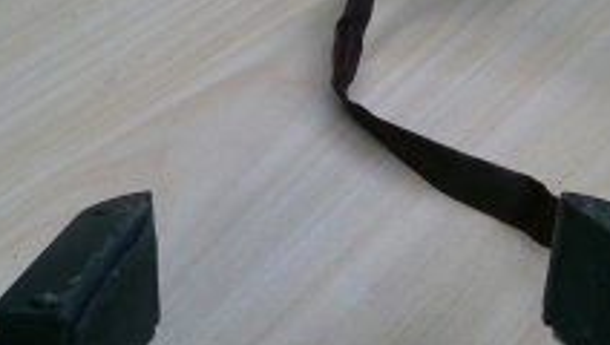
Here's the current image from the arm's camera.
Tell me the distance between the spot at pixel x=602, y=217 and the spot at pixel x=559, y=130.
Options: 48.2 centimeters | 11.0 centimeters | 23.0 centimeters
11.0 centimeters
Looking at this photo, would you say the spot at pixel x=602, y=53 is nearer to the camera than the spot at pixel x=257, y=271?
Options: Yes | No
No
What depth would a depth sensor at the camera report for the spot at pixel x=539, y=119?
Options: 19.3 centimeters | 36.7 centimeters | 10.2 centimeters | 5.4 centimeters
19.3 centimeters
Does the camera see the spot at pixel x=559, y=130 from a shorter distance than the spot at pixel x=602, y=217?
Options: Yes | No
No
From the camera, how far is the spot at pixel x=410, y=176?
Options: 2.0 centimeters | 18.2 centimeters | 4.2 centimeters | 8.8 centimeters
18.2 centimeters
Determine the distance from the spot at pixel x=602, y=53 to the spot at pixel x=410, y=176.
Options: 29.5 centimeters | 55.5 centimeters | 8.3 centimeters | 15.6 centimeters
8.3 centimeters
